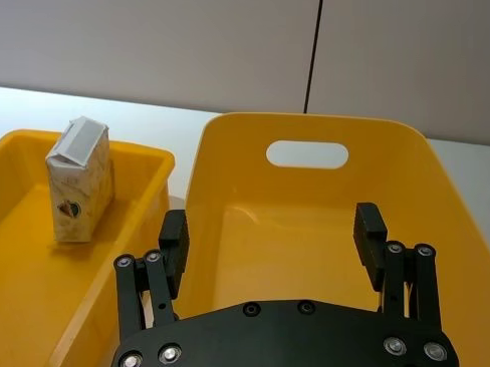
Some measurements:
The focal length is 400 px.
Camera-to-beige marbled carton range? 31.3 cm
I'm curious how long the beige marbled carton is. 11.2 cm
